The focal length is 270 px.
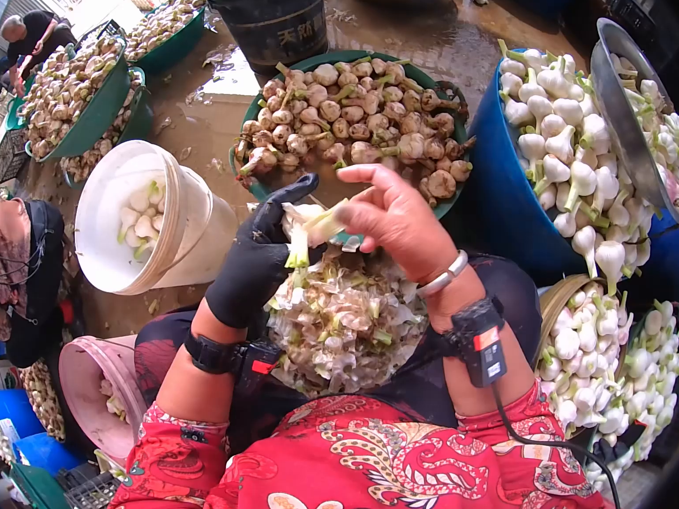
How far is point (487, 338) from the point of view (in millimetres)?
175

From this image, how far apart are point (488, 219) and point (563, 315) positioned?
0.959ft

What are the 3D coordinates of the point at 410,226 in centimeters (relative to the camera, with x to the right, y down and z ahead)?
(5.9, -2.3, 21.8)

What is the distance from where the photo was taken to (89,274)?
37.1cm

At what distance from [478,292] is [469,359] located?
2.44 inches

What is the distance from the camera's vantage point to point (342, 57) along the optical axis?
23.59 inches

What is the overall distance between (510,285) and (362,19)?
111.2 centimetres

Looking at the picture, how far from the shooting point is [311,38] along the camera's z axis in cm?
65.0

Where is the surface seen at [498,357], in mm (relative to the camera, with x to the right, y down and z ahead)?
(127, 82, 178)

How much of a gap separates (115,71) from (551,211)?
1.209 metres

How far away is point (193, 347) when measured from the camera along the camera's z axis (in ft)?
0.773

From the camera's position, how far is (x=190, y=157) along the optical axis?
2.617ft

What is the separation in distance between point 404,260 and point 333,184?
1.333 feet

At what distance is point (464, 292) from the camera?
21.3cm

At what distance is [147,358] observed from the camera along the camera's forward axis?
0.260m

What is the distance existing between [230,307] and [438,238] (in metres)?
0.198

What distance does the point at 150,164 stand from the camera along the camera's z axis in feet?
1.626

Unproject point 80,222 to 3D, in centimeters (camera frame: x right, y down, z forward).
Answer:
(-57.7, -6.5, 39.3)
